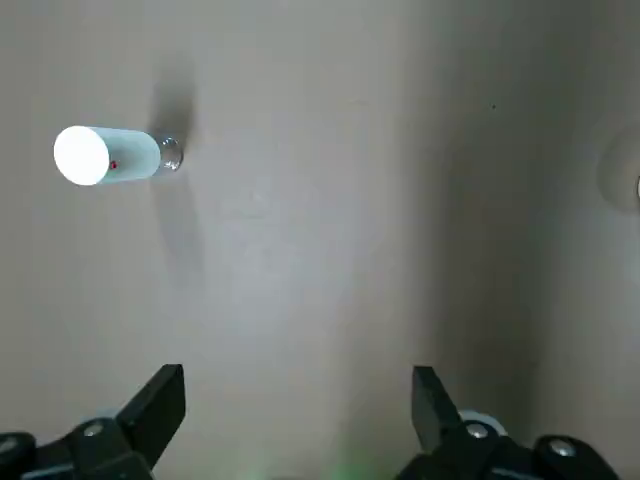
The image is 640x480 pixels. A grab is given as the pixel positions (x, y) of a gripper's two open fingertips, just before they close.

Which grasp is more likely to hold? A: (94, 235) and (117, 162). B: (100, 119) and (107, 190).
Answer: B

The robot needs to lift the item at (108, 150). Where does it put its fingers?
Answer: [[94, 117], [104, 191]]

